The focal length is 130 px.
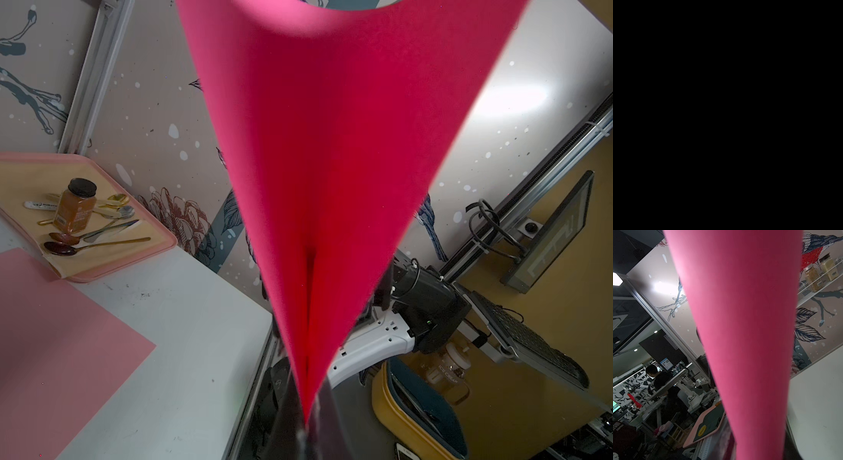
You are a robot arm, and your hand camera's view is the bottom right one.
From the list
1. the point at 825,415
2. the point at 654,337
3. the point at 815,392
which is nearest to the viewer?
the point at 825,415

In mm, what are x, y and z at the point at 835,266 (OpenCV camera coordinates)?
(480, -331, 497)

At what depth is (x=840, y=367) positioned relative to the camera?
51.2 centimetres

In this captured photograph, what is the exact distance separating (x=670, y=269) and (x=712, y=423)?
2.932 ft

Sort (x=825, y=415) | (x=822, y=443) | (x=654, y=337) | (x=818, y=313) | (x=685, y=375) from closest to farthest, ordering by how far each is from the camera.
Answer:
(x=822, y=443), (x=825, y=415), (x=818, y=313), (x=654, y=337), (x=685, y=375)

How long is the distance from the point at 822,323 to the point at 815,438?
0.564 metres

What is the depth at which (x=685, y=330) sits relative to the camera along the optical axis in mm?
805

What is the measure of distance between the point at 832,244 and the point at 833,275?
0.192 metres

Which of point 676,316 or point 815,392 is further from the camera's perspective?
point 676,316

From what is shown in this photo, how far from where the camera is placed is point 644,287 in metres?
0.766

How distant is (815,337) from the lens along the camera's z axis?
27.50 inches

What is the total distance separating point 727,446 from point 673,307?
2.627 ft

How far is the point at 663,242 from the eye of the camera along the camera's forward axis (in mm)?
692

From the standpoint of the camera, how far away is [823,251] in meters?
0.577

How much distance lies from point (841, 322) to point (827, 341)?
0.126m

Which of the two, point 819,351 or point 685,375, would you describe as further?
point 685,375

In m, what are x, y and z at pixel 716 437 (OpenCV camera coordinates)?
(-0.059, 0.500, 0.783)

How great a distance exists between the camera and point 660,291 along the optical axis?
2.501 ft

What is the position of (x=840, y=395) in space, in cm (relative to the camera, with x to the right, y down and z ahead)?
(43.2, 18.1, 43.0)

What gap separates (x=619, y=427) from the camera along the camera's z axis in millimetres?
2144

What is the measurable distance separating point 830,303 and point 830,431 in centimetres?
60.1

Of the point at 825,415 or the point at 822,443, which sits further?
the point at 825,415

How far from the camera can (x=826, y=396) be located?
0.467 metres
